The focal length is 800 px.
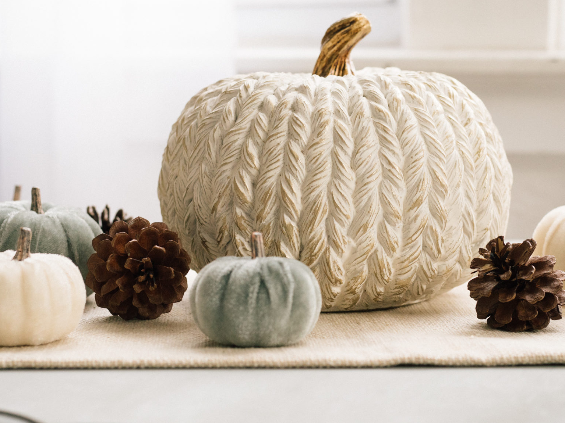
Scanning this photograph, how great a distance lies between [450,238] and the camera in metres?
0.71

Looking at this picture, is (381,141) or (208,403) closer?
(208,403)

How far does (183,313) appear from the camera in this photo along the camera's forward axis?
2.43 ft

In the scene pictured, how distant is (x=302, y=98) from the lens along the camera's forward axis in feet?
2.32

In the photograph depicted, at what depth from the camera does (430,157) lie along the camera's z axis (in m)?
0.69

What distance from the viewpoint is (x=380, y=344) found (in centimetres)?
62

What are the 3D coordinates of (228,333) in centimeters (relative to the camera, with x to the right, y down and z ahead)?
(-4, 9, 60)

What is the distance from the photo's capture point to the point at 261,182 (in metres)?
0.69

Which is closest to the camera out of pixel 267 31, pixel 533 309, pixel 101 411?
pixel 101 411

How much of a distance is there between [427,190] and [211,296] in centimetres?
22

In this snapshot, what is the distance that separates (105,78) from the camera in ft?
4.77

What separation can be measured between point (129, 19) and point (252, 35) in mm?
296

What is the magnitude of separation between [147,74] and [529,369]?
103 cm

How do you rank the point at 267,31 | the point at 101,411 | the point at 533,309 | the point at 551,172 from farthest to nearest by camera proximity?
the point at 267,31, the point at 551,172, the point at 533,309, the point at 101,411

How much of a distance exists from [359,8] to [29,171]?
711mm

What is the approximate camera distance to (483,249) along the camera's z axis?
0.67 m

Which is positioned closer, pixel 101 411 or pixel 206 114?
pixel 101 411

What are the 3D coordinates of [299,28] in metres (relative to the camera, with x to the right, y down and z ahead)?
(0.04, -0.37, 1.62)

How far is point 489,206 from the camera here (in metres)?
0.73

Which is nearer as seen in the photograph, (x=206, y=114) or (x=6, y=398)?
(x=6, y=398)

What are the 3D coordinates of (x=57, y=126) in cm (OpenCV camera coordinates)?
(-41, -15, 147)

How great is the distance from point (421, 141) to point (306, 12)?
0.98 metres

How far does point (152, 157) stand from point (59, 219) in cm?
73
